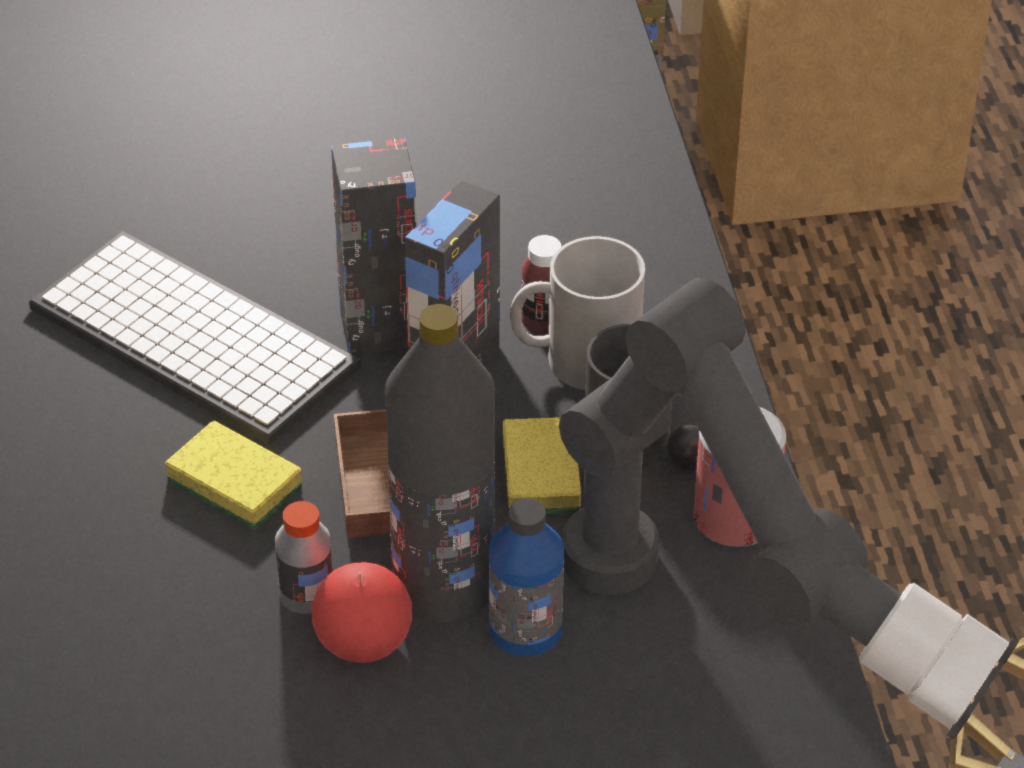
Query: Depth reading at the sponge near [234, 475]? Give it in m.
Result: About 2.39 m.
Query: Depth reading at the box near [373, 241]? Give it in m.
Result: About 2.44 m.
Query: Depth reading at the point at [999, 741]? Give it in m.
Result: About 2.01 m.
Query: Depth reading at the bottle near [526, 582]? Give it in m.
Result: About 2.21 m.
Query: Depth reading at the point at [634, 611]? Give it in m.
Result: About 2.31 m.
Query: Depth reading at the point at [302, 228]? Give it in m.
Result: About 2.67 m.
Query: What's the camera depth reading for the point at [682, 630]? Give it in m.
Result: Somewhere near 2.29 m.
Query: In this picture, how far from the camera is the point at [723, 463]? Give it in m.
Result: 2.06 m, roughly.
